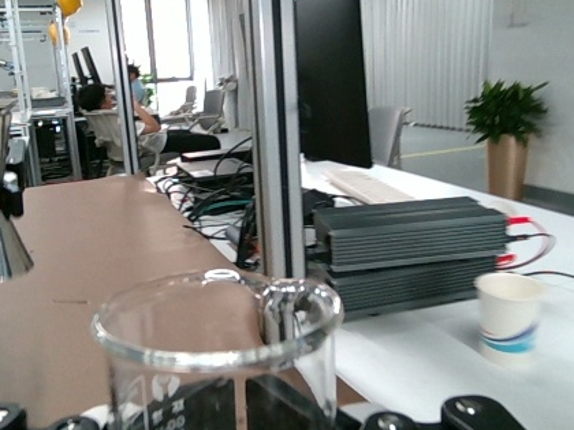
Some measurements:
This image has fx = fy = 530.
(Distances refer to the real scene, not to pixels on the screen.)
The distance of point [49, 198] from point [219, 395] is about 1.447 m.
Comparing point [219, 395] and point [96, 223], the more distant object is point [96, 223].
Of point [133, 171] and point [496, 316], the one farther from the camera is point [133, 171].
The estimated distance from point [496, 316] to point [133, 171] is 1.300 m.
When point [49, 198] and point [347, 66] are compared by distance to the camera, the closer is point [347, 66].
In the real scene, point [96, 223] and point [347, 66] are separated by 0.635 m, point to point.
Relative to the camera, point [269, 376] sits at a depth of 0.106 m.
